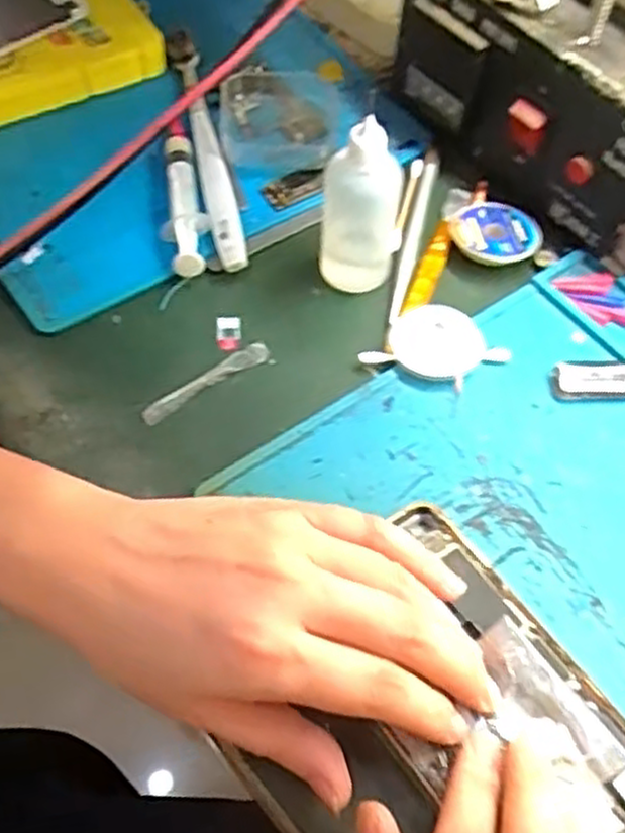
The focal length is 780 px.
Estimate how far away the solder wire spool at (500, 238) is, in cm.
41.2
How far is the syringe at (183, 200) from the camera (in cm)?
40.8
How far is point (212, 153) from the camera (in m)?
0.418
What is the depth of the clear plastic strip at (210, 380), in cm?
36.4
